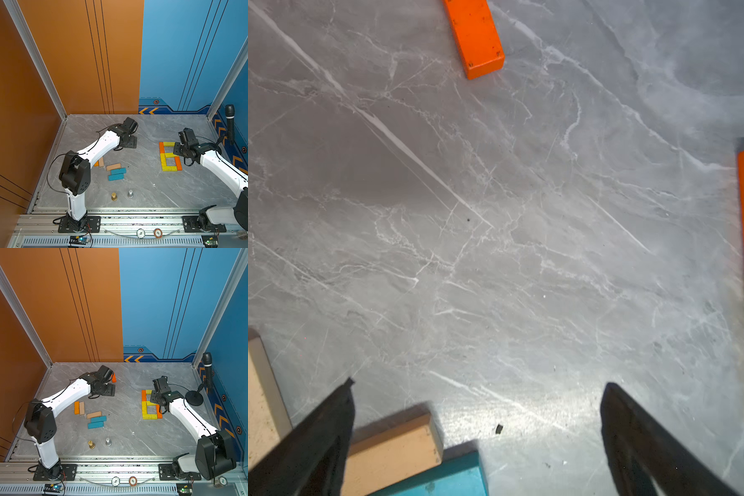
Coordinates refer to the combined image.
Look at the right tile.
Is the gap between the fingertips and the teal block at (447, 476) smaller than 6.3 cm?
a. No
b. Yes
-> a.
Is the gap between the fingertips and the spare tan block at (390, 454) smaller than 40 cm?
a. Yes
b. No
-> a.
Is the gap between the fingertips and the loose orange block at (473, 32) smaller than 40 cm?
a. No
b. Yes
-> b.
